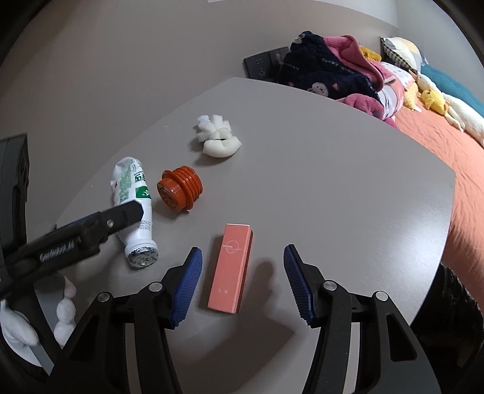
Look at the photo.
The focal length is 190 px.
Width of the box at (231, 268) please. [inches]
0.9 inches
Can you tell how far the box at (231, 268) is from the camera in inches?
4.8 inches
